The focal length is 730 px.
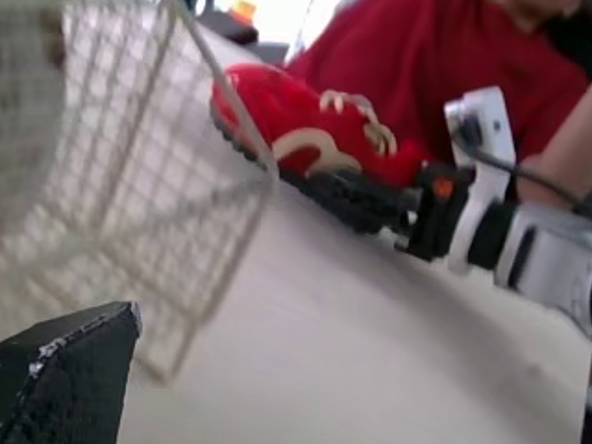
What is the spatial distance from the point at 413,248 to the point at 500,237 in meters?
0.058

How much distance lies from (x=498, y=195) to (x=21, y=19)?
1.127 ft

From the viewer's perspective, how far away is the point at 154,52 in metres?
0.284

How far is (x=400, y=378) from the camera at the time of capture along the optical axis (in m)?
0.393

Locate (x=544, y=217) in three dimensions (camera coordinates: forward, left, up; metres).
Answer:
(0.468, -0.161, 0.003)

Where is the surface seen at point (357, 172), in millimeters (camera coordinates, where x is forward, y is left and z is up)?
(493, -42, 32)

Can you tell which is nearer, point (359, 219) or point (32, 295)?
point (32, 295)

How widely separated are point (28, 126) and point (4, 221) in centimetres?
4.0

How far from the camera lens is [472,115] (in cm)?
49.0

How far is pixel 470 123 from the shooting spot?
0.491m

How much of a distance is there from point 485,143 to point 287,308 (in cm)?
18.8

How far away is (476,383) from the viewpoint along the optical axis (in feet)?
1.377

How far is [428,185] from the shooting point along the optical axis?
0.487 metres

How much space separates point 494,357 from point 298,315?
13.9 cm

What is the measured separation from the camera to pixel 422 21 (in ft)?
3.796

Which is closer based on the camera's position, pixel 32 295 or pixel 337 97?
pixel 32 295

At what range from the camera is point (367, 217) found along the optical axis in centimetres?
49.3

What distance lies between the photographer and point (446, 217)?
18.90 inches

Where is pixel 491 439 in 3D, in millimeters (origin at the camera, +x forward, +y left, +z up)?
(379, -104, -115)
